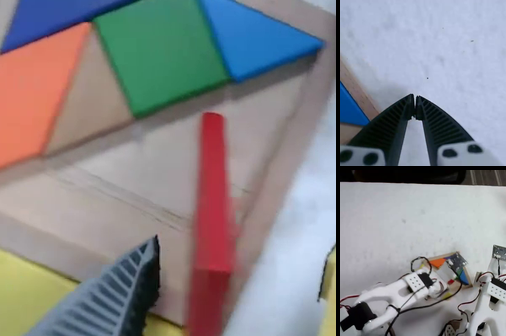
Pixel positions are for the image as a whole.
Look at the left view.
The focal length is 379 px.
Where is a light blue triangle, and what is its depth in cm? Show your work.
Pixel: (249, 33)
Edges: (231, 76), (260, 11)
Size in pixels = √((260 - 231)² + (76 - 11)²) = 71 px
True size ≈ 2.5 cm
Distance = focal length × true size / size in pixels = 379 × 2.5 / 71 = 13.3 cm
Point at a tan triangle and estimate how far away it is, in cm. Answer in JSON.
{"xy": [86, 103], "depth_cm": 13.5}
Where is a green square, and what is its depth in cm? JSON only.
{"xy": [161, 48], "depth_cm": 13.4}
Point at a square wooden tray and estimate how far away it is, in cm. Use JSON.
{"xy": [309, 125], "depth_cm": 14.1}
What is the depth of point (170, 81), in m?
0.135
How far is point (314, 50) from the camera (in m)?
0.139
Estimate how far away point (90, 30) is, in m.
0.134
